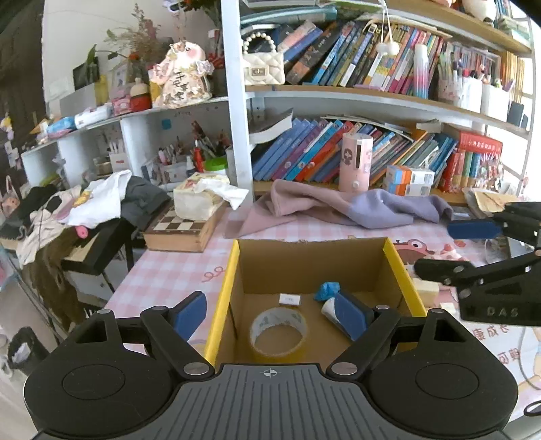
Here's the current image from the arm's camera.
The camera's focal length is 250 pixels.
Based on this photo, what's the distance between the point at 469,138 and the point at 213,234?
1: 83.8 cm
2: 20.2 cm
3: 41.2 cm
1: 83.8 cm
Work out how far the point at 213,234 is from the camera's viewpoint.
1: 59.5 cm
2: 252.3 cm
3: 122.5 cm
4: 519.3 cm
1: 59.5 cm
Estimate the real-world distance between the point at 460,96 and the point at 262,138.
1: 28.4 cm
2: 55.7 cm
2: 55.7 cm
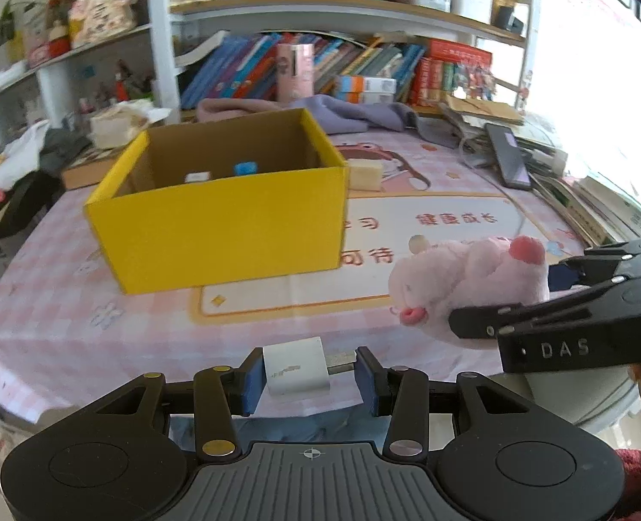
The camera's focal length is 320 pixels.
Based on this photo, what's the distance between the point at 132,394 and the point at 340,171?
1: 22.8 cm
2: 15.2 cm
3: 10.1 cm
1: 22.8 cm
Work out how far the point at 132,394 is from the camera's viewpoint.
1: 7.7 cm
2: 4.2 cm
1: 7.7 cm
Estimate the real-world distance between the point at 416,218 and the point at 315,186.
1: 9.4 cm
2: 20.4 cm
2: 20.4 cm
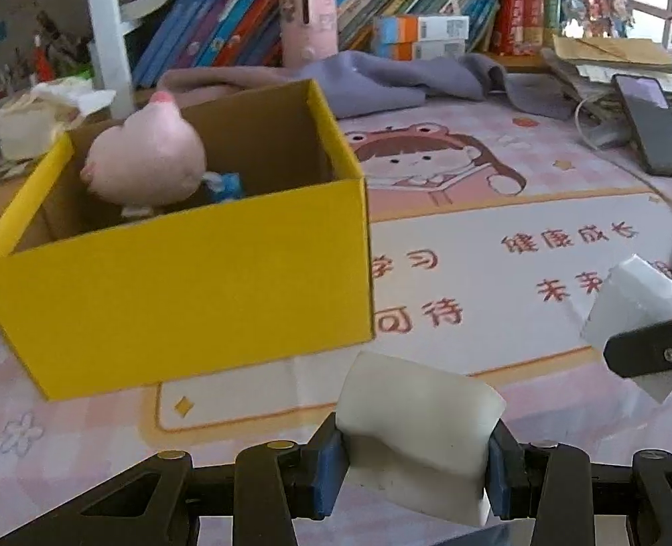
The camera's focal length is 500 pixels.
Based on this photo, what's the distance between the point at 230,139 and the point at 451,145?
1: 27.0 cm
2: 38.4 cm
1: 27.0 cm
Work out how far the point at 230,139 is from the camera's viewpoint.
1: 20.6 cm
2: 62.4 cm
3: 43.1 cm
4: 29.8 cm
3: 43.1 cm
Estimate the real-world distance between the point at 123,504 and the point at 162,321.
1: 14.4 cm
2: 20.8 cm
2: 20.8 cm
